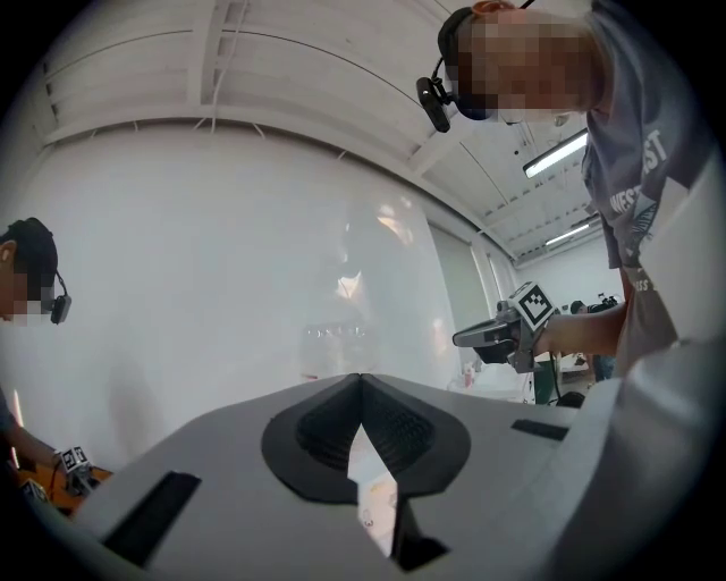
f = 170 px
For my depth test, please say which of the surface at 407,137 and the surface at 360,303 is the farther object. surface at 407,137
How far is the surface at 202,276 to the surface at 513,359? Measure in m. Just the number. 0.989
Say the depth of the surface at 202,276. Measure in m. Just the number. 0.547
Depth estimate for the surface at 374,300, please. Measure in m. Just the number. 0.930
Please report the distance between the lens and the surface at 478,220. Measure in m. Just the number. 1.968
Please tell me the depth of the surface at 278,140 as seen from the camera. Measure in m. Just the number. 0.917
